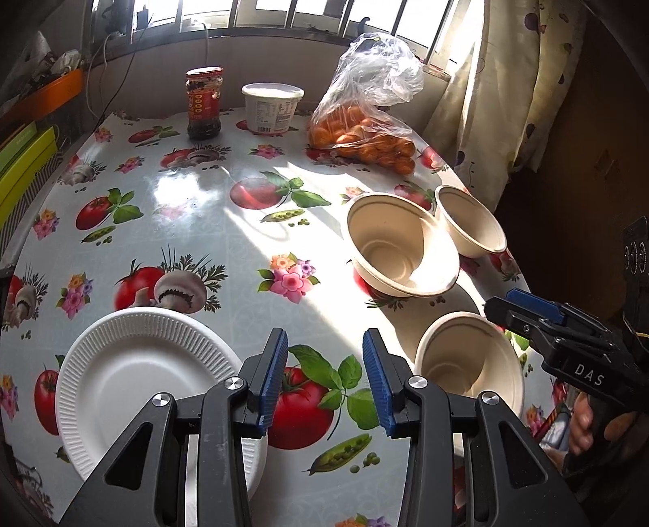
closer one? pixel (353, 132) / the white plate at (134, 373)
Answer in a sentence.
Answer: The white plate at (134, 373) is nearer the lens.
The counter at (227, 251) and pixel (480, 437): which is further from the camera? Answer in a sentence.
Answer: It would be the counter at (227, 251).
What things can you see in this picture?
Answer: There is a white plate, three beige bowls, a jar with a red lid, a white tub, a bag of small orange items, and black and blue grippers.
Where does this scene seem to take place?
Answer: It looks like a table by a sunny window, covered with a cloth printed with vegetables and flowers.
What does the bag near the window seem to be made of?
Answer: It seems to be made of thin, clear plastic.
